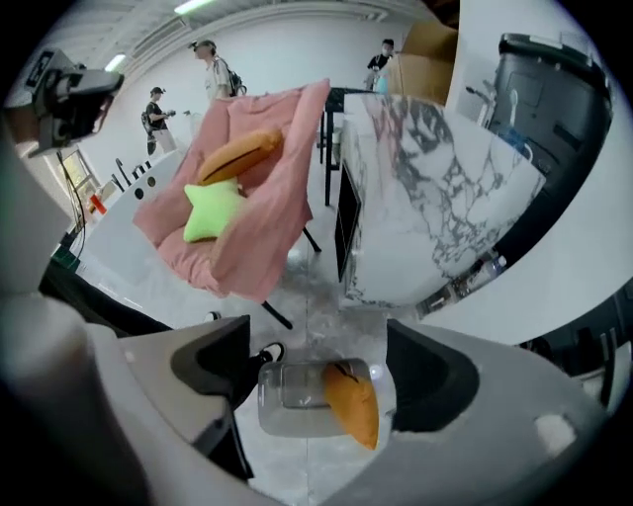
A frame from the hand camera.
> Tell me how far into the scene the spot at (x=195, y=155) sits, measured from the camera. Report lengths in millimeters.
511
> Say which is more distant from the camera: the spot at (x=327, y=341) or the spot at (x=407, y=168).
spot at (x=327, y=341)
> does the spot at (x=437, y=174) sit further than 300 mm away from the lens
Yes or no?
No.
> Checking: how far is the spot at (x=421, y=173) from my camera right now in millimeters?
171
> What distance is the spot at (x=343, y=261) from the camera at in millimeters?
532
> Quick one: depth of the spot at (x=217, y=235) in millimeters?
502
